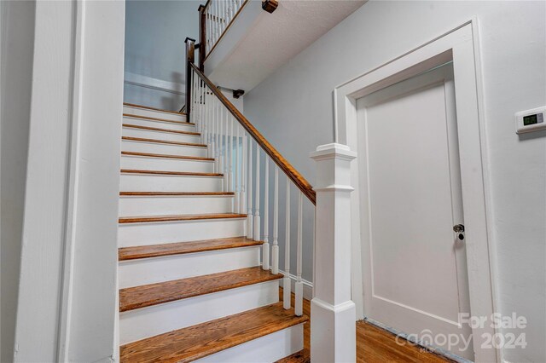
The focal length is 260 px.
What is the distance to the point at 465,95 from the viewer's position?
152 centimetres

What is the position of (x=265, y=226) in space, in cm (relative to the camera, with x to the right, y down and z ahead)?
(-5, 32, 183)

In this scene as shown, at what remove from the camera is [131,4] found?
4285 millimetres

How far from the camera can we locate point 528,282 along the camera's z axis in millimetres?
1287

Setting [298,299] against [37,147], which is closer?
[37,147]

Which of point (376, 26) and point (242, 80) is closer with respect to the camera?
point (376, 26)

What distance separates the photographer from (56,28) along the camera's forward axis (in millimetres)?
433

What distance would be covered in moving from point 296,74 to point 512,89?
1.91m

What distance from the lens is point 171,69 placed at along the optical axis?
457 cm

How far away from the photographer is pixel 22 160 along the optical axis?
42 centimetres

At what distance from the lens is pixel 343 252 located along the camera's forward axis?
1.21 m

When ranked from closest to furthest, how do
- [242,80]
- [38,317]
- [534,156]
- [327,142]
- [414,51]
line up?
[38,317]
[534,156]
[414,51]
[327,142]
[242,80]

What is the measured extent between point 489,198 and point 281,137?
2033 mm

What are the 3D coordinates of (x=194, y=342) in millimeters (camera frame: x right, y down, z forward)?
(-380, 773, 1246)

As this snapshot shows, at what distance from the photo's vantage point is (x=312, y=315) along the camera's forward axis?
126 cm

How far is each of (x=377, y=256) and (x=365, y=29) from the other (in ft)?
6.00

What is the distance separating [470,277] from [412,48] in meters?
1.49

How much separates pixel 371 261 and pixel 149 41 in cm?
477

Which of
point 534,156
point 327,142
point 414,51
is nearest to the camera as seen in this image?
point 534,156

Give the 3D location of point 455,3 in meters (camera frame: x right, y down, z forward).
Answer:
(1.12, -1.09, 1.58)

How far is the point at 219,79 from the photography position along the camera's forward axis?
11.1 ft

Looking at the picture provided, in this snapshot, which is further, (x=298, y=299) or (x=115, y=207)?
(x=298, y=299)

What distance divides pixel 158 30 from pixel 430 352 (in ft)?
18.2
